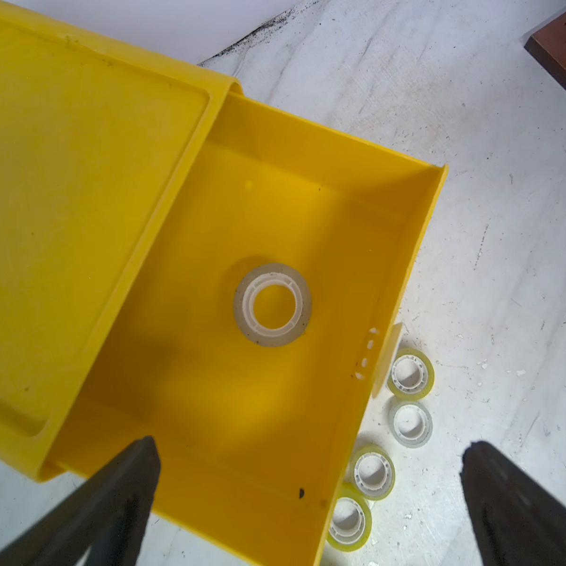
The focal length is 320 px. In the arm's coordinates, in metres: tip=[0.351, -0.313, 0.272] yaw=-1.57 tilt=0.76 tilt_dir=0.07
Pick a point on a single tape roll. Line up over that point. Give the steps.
Single tape roll: pixel (273, 305)
Going straight down, the gripper lands at: (325, 419)
Gap right in the picture ≈ -0.031 m
Gap up in the picture ≈ 0.063 m
Picture right, in the arm's axes = (cos(yaw), sin(yaw)) = (cos(-1.57), sin(-1.57)) = (0.001, -1.000)
Picture up, in the arm's axes = (-sin(yaw), cos(yaw)) = (1.000, 0.001)
Move = gap right · picture right + gap up · picture up = -0.031 · (0.001, -1.000) + 0.063 · (1.000, 0.001) = (0.063, 0.031) m
New position = tip + move = (0.351, -0.313) + (0.063, 0.031) = (0.414, -0.282) m
Distance to move = √(0.063² + 0.031²) = 0.070 m
Lined up before moving (within 0.02 m)? 0.070 ≥ 0.02, so no
